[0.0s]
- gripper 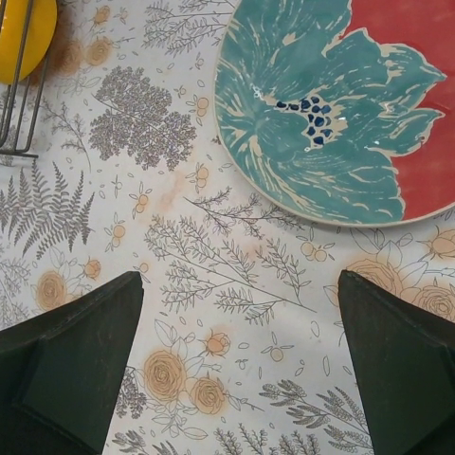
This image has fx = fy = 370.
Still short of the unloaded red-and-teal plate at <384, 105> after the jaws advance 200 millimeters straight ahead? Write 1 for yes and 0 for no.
0
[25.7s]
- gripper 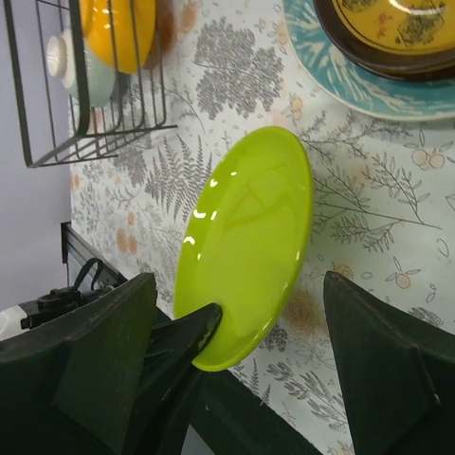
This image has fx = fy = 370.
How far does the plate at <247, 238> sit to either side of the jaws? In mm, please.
right: 4
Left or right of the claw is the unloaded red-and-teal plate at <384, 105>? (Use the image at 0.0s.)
right
